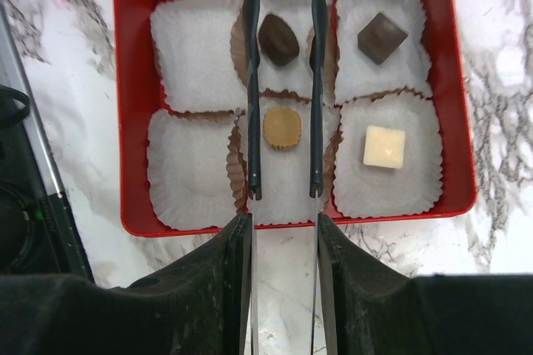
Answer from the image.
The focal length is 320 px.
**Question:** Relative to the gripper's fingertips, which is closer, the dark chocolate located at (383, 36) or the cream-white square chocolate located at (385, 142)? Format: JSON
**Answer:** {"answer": "cream-white square chocolate"}

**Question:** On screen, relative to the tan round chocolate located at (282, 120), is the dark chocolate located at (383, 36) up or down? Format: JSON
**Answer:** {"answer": "up"}

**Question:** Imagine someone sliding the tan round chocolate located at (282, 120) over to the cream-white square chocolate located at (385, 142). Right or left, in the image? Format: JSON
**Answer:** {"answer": "right"}

